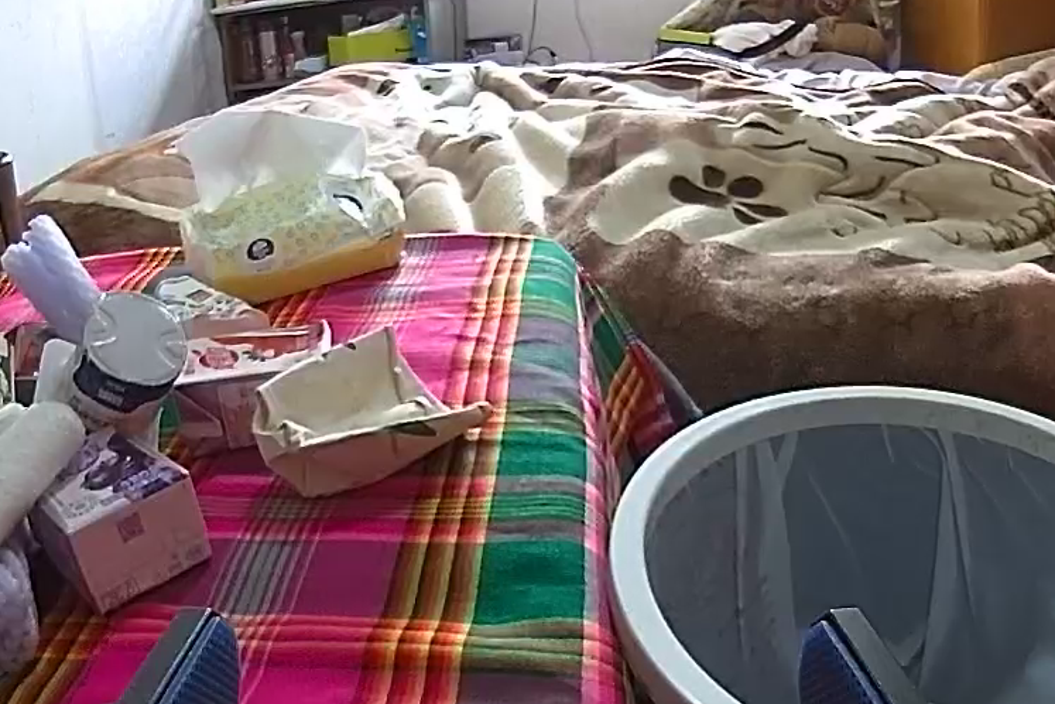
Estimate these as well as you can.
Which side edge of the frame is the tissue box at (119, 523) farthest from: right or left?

Right.

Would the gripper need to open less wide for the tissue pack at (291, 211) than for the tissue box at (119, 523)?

No.

